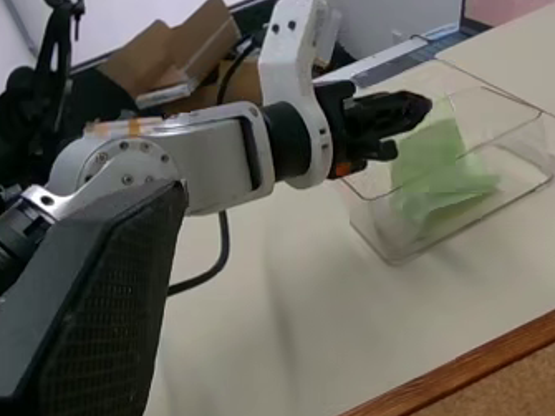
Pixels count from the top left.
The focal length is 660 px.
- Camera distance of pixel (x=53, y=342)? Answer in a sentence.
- The picture puts pixel (x=53, y=342) at a depth of 6.4 centimeters.
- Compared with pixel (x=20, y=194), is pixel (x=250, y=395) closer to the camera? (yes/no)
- No.
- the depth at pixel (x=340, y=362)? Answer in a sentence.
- The depth at pixel (x=340, y=362) is 39.8 centimeters.
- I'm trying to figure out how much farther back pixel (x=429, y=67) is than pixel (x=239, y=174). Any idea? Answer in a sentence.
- Relative to pixel (x=239, y=174), pixel (x=429, y=67) is further back by 39.2 centimeters.
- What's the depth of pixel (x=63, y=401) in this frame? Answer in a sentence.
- The distance from the camera to pixel (x=63, y=401) comes out to 6.5 centimeters.
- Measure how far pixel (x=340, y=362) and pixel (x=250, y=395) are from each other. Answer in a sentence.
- distance from pixel (x=340, y=362) to pixel (x=250, y=395) is roughly 5.7 centimeters
